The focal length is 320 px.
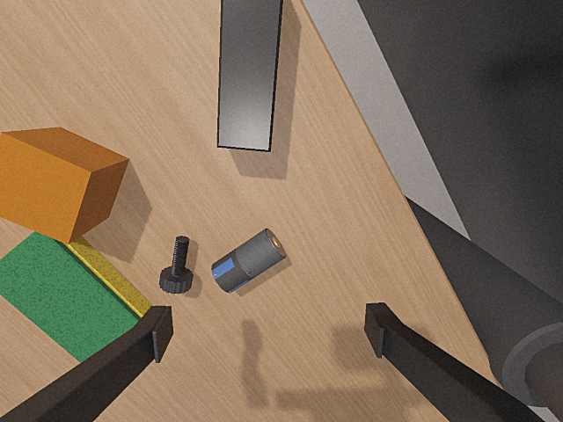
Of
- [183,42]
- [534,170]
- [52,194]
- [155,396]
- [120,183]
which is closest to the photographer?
[52,194]

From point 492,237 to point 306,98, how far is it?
3.627ft

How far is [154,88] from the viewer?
0.21 m

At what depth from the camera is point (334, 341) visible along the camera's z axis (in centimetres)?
27.7

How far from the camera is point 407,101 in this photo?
3.567ft

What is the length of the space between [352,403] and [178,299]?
0.19 m

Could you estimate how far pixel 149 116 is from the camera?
217 millimetres

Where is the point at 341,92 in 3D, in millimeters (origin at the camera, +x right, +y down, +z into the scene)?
(41, -80, 214)

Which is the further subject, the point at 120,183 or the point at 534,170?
the point at 534,170

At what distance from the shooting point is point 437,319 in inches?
10.71

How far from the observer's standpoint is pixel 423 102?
976 mm

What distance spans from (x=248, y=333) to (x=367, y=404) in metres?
0.14

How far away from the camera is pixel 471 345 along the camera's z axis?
0.28 m

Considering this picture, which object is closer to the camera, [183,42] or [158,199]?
[183,42]

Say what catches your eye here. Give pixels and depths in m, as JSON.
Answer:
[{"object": "block", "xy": [248, 73], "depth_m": 0.177}, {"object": "bolt", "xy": [177, 273], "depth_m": 0.237}, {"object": "battery", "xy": [248, 261], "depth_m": 0.224}, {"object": "cube", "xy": [57, 181], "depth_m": 0.180}, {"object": "sponge", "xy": [70, 293], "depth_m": 0.229}]

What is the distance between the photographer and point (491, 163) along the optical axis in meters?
0.81

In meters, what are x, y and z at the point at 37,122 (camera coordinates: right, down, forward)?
(-0.166, -0.060, 0.217)

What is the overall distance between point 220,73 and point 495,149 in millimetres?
793
